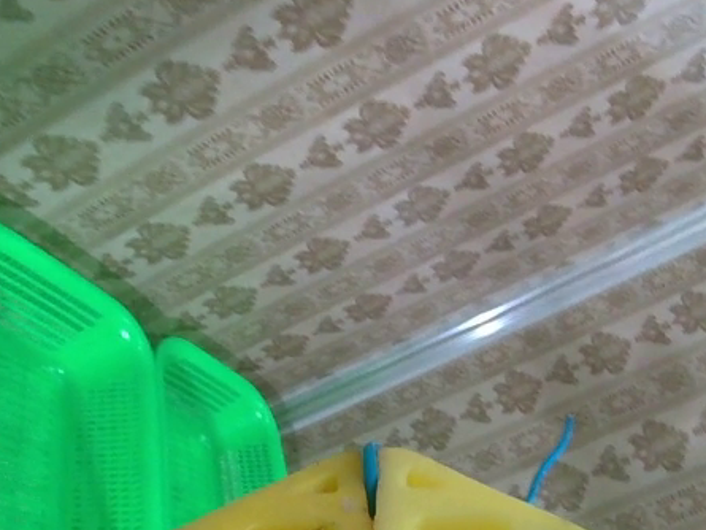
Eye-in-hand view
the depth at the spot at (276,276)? about 31 in
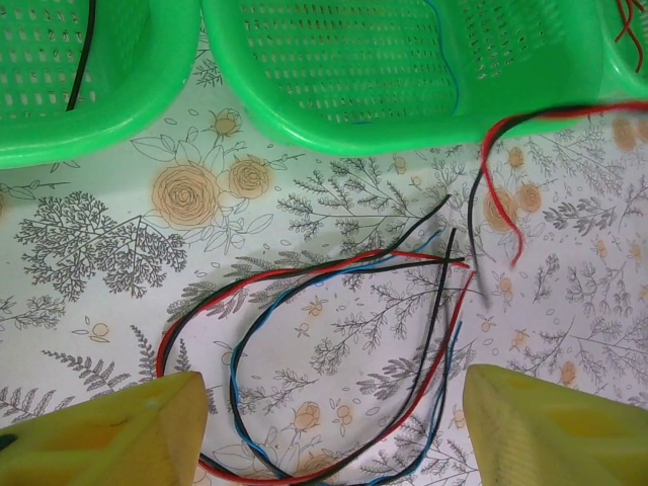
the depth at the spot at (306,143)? about 7 in
